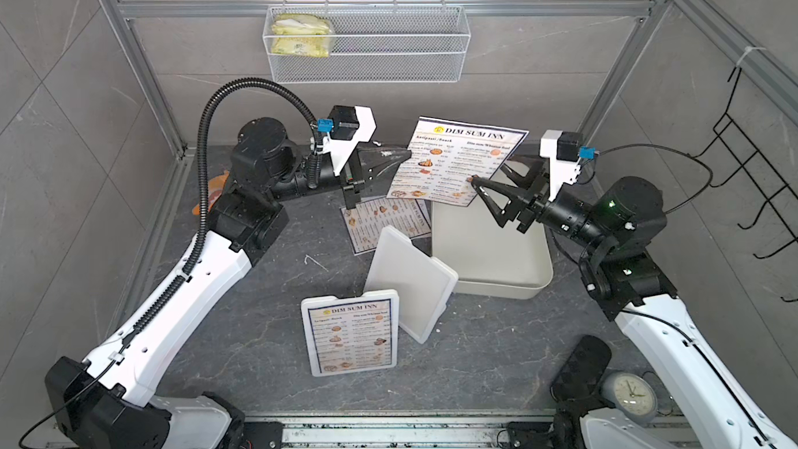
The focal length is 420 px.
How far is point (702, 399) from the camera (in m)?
0.428
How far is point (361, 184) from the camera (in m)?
0.517
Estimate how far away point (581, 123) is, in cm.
122.0
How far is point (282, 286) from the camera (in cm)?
95.4
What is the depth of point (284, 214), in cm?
52.5
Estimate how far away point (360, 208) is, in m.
1.092
